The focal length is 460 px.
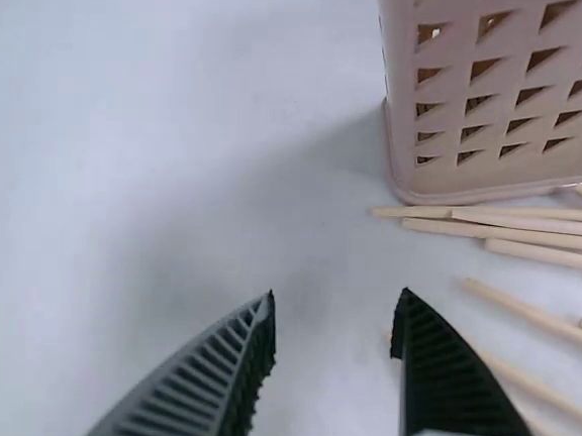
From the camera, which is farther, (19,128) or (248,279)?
(19,128)

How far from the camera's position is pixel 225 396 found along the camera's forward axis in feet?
0.300

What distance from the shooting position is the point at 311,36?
0.265 meters

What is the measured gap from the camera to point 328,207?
0.212 metres

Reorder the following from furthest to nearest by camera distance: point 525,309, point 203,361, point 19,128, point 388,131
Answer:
point 19,128 > point 388,131 > point 525,309 > point 203,361

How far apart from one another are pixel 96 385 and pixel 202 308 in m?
0.056

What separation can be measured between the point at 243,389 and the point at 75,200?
192 mm

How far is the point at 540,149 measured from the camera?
165 mm

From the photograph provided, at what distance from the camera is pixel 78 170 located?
26.2 centimetres

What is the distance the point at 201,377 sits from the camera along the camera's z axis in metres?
0.095

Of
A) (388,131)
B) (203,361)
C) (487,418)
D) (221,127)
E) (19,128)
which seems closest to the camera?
(487,418)

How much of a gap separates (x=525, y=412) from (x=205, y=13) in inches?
11.03

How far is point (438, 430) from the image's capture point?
75 millimetres

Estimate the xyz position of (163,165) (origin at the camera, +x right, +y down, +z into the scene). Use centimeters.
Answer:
(-6.9, -2.9, 24.8)

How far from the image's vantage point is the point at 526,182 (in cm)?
18.5

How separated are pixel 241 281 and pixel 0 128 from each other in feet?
0.670

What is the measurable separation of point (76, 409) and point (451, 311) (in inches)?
6.41

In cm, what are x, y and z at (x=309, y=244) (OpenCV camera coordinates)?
(0.8, 1.2, 20.6)

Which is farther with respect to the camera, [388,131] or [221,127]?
[221,127]

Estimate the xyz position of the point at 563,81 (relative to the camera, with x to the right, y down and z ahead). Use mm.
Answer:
(80, -40, 132)

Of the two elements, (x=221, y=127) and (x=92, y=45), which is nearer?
(x=221, y=127)

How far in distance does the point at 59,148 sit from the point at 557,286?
26.7 cm

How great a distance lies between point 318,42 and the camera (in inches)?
10.30
